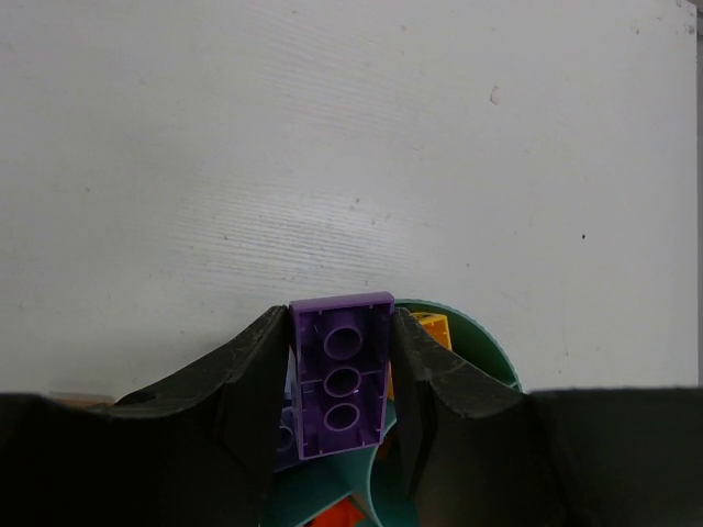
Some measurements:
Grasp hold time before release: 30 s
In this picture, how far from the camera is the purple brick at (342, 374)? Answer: 14.4 cm
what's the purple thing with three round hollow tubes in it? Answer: It's a plastic toy building brick, seen from its underside.
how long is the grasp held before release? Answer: The grasp is held for 30 s before release.
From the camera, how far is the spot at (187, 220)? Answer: 26.4 cm
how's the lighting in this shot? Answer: It's fairly dim, with the gripper nearly black and a soft, faint sheen on the white surface.
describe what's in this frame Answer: A black two-finger gripper is holding a purple toy brick above a teal divided container with more coloured pieces in it, on a scuffed white surface.
